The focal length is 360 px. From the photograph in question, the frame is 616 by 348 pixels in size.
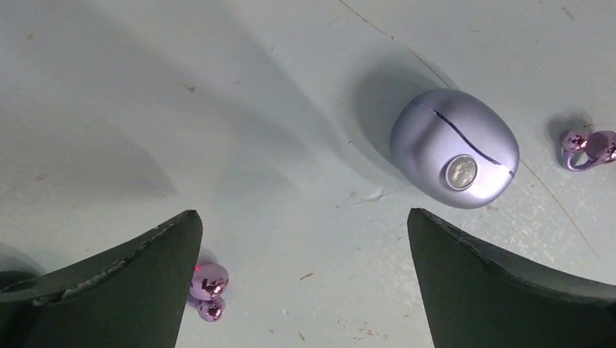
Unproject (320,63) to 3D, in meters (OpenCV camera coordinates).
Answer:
(0.005, -0.049, 0.160)

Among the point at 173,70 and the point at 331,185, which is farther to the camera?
the point at 331,185

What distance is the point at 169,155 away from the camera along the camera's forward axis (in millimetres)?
157

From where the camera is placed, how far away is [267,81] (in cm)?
15.7

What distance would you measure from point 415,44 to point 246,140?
9.0 centimetres

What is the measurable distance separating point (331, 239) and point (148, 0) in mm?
133

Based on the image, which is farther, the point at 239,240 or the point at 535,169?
the point at 535,169

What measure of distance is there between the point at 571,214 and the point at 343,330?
0.153 metres

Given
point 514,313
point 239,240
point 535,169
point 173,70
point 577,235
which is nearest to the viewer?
point 514,313

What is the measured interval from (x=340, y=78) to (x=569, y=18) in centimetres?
12.3

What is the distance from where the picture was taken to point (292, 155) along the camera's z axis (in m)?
0.169

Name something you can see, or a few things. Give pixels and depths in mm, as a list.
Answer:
- case [444, 140]: 153 mm

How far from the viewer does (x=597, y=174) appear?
0.694 ft

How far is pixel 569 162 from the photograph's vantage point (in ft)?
0.656

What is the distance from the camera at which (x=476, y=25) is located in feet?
0.560

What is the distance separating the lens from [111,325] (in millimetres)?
83

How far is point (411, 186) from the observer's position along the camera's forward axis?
18.6cm

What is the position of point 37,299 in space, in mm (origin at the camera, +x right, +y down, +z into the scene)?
(-47, 22, 62)
